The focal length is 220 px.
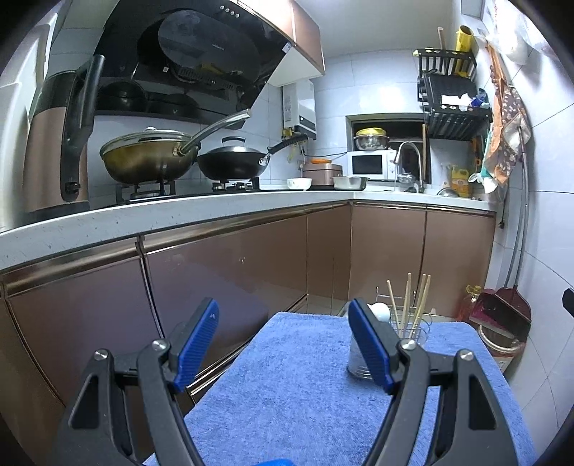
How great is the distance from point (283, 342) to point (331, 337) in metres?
0.12

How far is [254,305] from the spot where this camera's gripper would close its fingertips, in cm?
45.6

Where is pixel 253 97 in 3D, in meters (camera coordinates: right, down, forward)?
(-0.160, -0.780, 1.001)

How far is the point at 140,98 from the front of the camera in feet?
1.96

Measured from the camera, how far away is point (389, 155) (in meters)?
1.47

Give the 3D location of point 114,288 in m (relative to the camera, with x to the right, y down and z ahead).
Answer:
(-0.258, 0.071, 0.258)

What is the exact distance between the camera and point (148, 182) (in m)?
0.53

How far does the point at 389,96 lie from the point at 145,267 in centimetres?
200.0

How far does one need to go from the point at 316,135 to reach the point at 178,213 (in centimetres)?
178.1

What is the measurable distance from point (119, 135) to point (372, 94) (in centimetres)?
185.0

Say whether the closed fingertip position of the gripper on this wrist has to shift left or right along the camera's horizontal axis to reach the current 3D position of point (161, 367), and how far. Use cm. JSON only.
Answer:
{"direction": "left", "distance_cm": 4.7}

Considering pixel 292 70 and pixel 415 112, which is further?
pixel 415 112

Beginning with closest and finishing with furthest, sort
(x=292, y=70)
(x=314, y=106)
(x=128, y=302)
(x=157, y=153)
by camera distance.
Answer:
1. (x=128, y=302)
2. (x=157, y=153)
3. (x=292, y=70)
4. (x=314, y=106)

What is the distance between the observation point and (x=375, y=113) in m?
1.50

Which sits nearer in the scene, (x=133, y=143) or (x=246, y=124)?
(x=133, y=143)

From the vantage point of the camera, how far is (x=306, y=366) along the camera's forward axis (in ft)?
1.33

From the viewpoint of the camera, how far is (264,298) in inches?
23.54

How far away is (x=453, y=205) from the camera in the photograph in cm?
91.0

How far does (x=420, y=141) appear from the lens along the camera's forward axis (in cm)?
145.1

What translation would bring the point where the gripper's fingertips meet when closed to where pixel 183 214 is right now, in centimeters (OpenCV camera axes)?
(-17.4, -8.3, 22.4)

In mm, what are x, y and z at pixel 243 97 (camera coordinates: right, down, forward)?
(-209, -752, 961)

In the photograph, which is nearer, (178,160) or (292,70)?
(178,160)

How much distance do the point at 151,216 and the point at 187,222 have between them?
7.4 cm

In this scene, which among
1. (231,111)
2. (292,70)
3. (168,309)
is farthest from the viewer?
(292,70)

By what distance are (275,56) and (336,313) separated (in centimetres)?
145.8

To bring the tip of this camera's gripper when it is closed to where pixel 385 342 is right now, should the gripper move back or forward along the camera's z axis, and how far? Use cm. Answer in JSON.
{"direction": "back", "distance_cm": 5.3}

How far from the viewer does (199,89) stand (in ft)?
2.47
